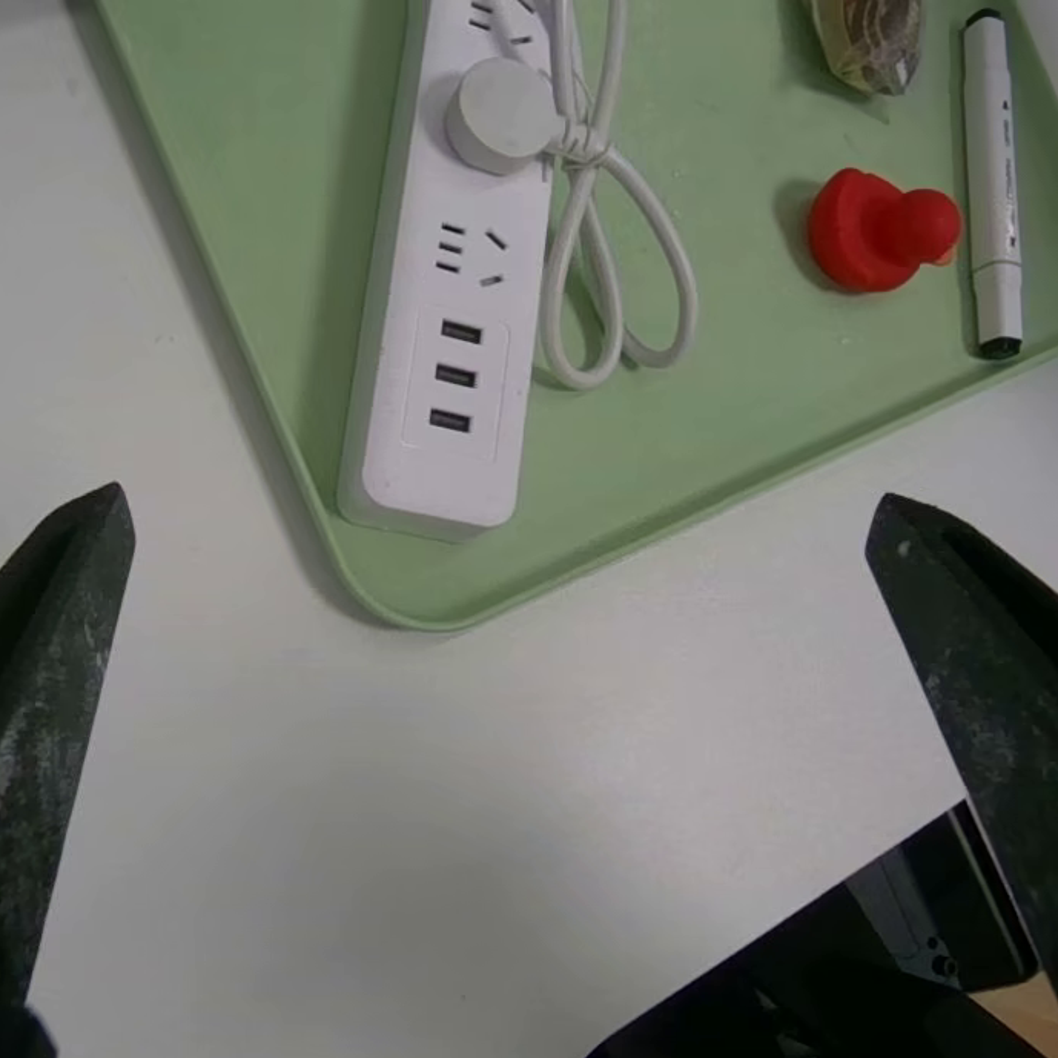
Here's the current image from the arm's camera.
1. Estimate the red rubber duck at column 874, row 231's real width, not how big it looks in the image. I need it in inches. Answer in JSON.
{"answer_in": 2.0}
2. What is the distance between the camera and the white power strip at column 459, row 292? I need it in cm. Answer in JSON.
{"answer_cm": 29.8}
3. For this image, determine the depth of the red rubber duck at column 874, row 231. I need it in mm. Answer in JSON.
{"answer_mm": 365}
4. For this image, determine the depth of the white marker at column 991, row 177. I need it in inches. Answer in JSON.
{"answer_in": 15.9}
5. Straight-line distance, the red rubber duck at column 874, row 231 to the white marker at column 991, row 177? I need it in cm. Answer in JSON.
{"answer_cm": 8.5}
